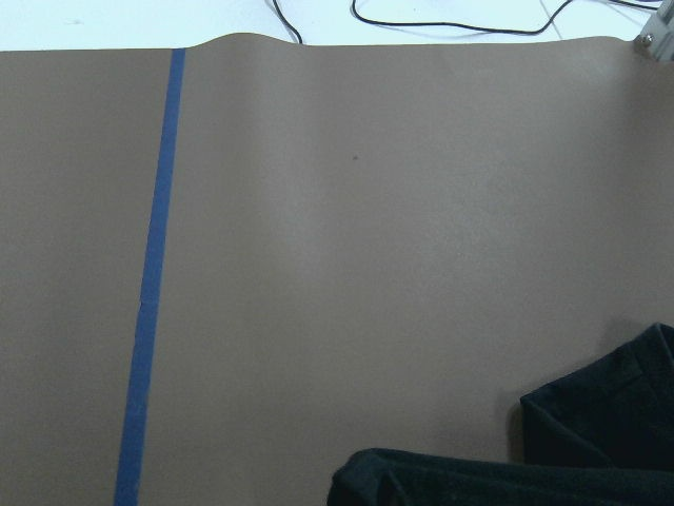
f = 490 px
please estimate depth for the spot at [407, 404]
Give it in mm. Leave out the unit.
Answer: 237
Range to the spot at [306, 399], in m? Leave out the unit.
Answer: 0.236
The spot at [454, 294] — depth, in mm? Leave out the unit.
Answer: 270
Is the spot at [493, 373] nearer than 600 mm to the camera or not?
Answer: yes
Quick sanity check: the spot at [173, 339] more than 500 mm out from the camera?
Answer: no
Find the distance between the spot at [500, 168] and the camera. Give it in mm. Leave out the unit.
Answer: 321
